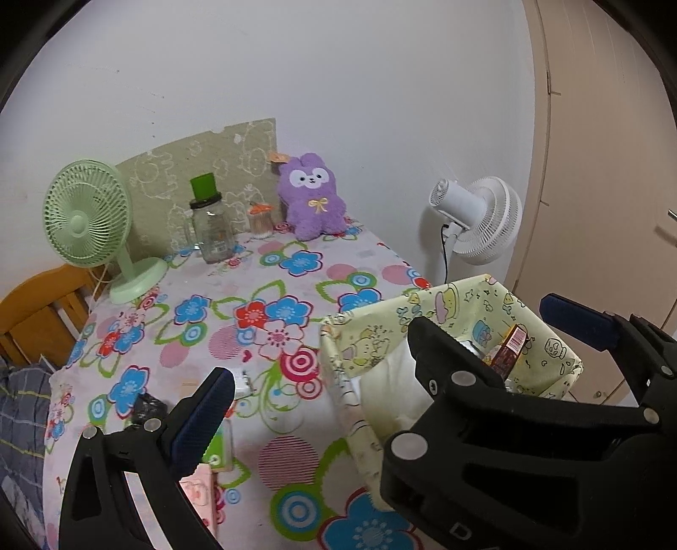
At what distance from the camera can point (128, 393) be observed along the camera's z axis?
0.252 m

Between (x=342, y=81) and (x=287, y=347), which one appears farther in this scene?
(x=342, y=81)

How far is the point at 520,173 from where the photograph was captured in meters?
0.850

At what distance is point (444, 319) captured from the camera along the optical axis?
260mm

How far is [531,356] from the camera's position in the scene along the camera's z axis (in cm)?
20.2

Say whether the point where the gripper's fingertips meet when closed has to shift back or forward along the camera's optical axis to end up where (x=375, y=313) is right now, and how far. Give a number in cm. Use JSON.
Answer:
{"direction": "forward", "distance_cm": 9.4}

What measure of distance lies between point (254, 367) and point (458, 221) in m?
0.665

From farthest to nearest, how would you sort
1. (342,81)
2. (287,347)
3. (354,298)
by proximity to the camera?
(342,81) > (354,298) > (287,347)

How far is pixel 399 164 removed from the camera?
69.2 centimetres

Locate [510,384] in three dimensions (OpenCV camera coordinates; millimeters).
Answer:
(181, 95, 225)

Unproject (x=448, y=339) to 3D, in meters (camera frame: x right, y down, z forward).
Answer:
(0.038, 0.015, 0.086)

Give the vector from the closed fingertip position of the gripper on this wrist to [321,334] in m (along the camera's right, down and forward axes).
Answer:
(-0.015, -0.004, 0.073)

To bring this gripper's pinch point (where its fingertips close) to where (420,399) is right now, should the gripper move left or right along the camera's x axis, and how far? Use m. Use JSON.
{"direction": "right", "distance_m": 0.055}

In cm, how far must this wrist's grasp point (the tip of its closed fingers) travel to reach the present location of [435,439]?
8.3

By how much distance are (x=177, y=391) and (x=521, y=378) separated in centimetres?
39.8

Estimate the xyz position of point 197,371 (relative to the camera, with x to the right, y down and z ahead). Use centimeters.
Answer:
(-18.6, 9.8, 29.1)

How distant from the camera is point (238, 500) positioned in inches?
6.67

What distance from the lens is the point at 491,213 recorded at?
2.025 ft

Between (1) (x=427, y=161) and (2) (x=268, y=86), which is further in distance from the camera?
(1) (x=427, y=161)

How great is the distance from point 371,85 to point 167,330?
0.735m

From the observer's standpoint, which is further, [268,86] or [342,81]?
[342,81]

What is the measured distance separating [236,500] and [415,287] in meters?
0.381

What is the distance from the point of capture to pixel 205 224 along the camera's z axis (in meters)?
0.461

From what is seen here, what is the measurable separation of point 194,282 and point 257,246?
166mm

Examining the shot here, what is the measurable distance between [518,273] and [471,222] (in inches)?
26.11

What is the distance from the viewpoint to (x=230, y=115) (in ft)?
1.519

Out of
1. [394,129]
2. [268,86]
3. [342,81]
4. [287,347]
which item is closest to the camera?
[287,347]
